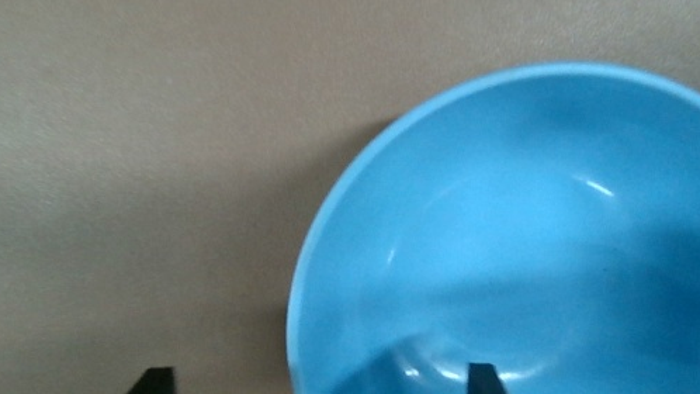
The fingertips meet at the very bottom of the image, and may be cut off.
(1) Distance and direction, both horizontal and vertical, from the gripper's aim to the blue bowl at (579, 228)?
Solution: right: 8.4 centimeters / up: 4.3 centimeters
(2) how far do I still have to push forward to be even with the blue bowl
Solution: about 1.9 centimeters
